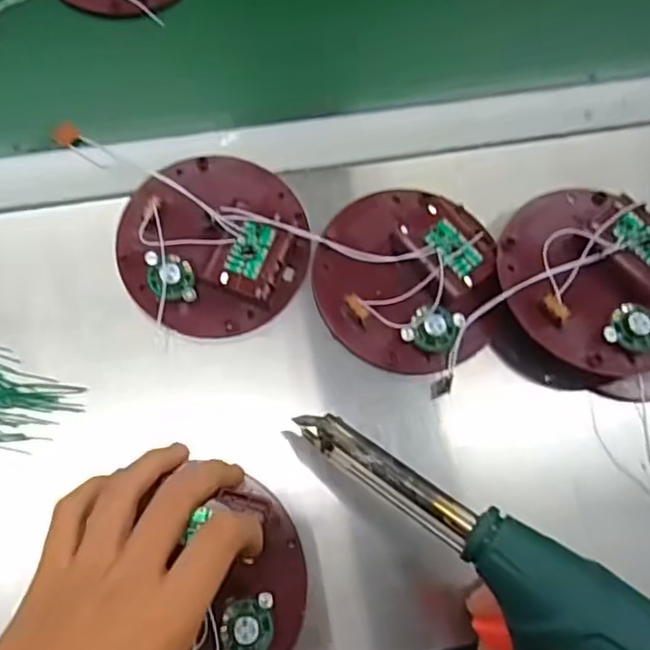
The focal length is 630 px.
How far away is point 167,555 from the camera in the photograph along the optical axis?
28.8 centimetres

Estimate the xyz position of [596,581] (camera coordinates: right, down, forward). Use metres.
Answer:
(0.107, 0.102, 0.270)

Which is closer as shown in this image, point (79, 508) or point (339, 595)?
point (79, 508)

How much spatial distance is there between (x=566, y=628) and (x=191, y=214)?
30.0 cm

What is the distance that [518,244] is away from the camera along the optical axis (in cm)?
40.6

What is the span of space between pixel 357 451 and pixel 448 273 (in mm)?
141

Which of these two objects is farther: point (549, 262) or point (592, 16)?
point (592, 16)

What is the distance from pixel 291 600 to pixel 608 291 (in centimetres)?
25.7

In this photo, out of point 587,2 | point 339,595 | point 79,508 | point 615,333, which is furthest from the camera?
point 587,2

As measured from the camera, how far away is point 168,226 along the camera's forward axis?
402mm

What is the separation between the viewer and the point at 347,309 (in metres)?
0.40

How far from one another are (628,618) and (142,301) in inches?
11.36

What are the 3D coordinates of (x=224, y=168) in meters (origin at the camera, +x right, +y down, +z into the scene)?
(-0.069, -0.107, 0.418)

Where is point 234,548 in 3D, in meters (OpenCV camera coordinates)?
(-0.042, 0.103, 0.293)

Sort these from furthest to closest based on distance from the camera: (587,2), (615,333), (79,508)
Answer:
(587,2), (615,333), (79,508)

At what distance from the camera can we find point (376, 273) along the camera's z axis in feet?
1.31

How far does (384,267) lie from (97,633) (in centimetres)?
25.4

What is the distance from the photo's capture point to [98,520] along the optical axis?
1.002ft

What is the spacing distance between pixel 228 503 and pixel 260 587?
0.05 meters

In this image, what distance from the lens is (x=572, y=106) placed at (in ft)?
1.56

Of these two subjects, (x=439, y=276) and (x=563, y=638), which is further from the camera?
(x=439, y=276)

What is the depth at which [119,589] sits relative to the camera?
0.27 meters

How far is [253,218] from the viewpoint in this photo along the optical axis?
389 mm
